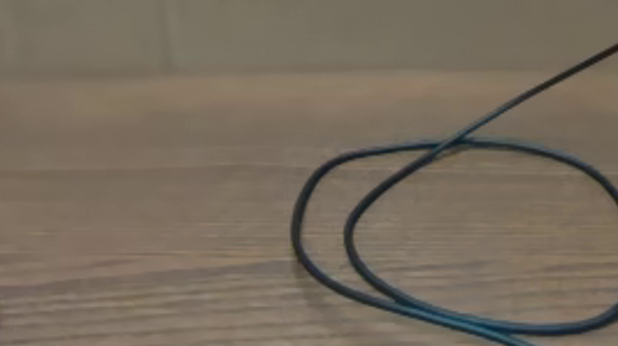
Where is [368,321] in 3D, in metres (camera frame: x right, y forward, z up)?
(0.030, 0.375, -0.071)

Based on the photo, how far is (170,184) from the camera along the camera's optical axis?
493 mm

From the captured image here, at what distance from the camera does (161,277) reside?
0.412 meters

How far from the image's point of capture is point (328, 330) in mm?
371

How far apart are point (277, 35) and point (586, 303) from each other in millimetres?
352

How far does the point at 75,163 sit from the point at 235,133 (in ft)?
0.364

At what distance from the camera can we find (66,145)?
54.4 cm

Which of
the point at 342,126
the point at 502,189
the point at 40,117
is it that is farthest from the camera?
the point at 40,117

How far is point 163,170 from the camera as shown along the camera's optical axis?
0.508m

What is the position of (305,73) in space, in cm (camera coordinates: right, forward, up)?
(-0.2, 63.6, 8.6)

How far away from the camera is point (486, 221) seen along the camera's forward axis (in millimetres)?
441

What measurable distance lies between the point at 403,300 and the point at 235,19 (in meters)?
0.326

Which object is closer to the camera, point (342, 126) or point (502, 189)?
point (502, 189)

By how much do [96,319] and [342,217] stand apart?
5.84 inches

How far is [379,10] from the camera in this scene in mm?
611

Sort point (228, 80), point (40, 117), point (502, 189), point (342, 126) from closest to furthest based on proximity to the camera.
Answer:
1. point (502, 189)
2. point (342, 126)
3. point (40, 117)
4. point (228, 80)

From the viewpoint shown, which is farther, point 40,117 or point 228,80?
point 228,80

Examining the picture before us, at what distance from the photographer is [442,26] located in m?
0.614

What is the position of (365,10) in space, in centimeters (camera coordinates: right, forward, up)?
(4.8, 61.2, 13.5)

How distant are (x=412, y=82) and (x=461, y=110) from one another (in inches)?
2.38

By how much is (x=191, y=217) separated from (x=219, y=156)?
2.79 inches

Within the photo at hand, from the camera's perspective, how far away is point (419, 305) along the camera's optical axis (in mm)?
381
